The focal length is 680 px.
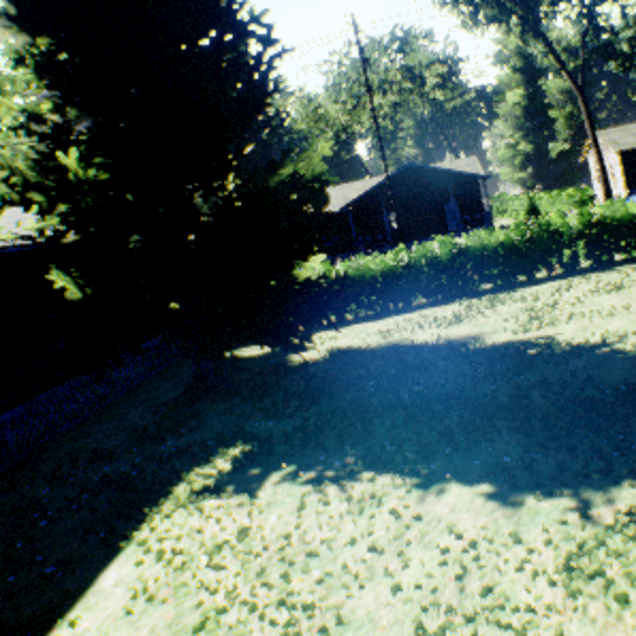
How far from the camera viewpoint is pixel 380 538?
314 inches

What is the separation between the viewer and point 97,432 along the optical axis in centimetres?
1734

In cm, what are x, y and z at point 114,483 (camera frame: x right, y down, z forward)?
(-334, 273, 1290)

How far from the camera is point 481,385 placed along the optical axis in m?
12.8

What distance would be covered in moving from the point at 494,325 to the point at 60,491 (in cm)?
1050

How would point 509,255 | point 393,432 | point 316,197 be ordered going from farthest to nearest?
1. point 509,255
2. point 316,197
3. point 393,432

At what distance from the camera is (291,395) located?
615 inches

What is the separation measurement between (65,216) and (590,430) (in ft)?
38.2

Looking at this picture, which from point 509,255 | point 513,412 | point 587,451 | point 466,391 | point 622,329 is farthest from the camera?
point 509,255

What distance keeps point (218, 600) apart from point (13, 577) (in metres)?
3.50

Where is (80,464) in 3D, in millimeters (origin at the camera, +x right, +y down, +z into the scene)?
(-4485, 2746, 14821)

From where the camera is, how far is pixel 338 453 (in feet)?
36.8

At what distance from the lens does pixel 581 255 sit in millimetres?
24132

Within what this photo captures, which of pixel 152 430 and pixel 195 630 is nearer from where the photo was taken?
pixel 195 630

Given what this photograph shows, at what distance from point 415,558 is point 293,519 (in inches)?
88.8

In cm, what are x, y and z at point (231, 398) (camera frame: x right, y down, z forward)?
(-191, 182, 1727)

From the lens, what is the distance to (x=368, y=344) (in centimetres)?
1946

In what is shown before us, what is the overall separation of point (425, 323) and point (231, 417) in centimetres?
741

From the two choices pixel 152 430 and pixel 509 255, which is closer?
pixel 152 430

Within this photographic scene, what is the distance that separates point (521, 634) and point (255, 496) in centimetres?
538

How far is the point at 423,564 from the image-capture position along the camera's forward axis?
23.3 ft

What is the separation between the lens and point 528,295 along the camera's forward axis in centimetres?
2105

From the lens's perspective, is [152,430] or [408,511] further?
[152,430]
